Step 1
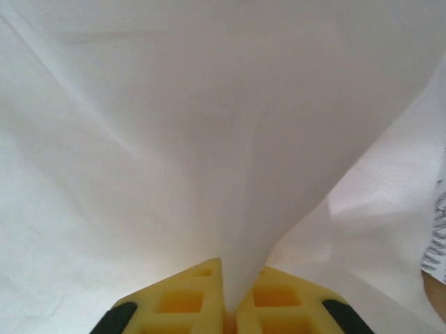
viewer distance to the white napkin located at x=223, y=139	11.6 cm
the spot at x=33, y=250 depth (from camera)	11.2 cm
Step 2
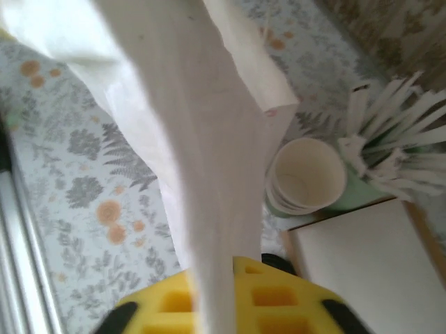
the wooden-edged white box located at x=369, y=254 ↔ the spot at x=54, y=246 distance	49.4 cm
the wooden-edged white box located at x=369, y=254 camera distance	40.4 cm
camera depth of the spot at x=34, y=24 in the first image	9.4 cm
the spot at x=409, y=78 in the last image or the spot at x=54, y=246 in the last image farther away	the spot at x=409, y=78 in the last image
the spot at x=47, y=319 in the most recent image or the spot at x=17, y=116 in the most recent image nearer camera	the spot at x=47, y=319 in the most recent image
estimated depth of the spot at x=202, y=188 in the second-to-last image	11.6 cm
